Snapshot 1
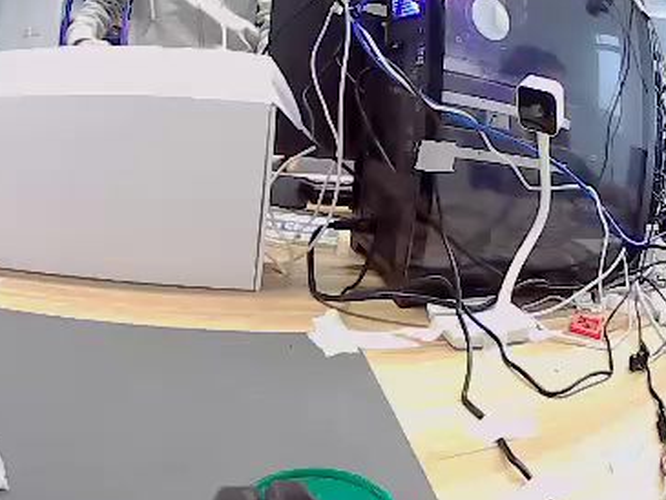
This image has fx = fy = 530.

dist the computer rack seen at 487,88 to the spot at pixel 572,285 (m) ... 0.293
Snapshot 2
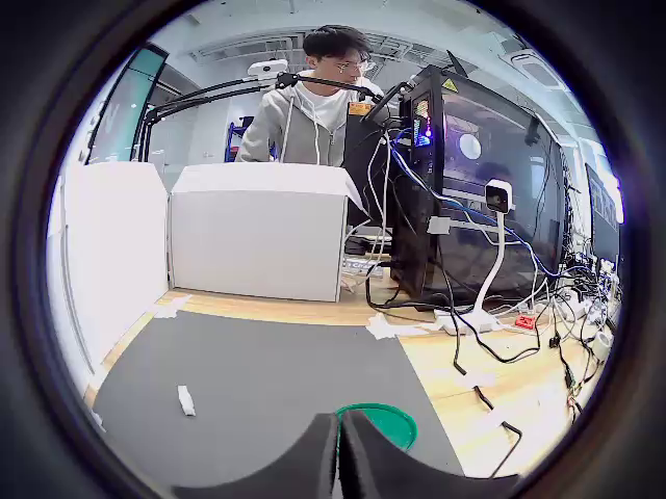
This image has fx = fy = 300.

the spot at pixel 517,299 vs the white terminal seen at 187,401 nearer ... white terminal seen at 187,401
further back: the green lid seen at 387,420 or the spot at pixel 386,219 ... spot at pixel 386,219
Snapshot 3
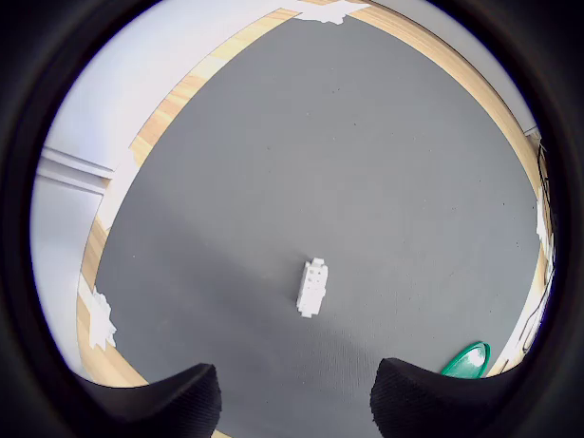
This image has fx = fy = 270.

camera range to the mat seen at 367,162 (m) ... 0.154
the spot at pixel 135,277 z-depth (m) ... 0.153
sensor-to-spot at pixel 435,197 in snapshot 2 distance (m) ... 0.461
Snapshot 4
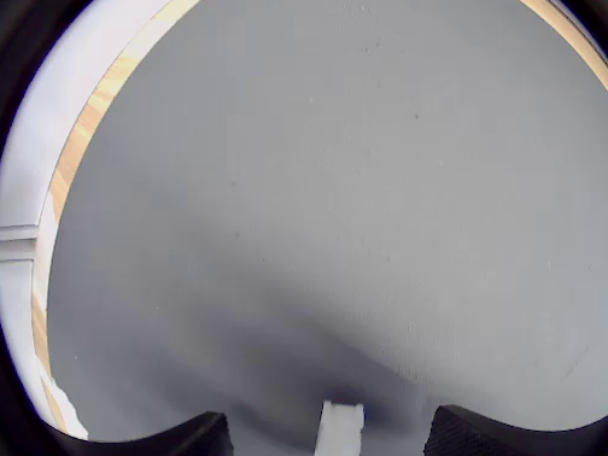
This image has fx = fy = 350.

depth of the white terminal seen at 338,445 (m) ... 0.069
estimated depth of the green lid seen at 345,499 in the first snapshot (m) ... 0.250
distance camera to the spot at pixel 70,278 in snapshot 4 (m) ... 0.104
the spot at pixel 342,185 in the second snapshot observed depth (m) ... 0.501
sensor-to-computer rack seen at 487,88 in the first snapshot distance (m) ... 0.484
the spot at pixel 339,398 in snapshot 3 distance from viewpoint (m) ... 0.139
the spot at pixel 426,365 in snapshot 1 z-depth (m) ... 0.419
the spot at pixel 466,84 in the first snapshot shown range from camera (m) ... 0.478
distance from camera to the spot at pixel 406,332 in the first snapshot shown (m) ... 0.479
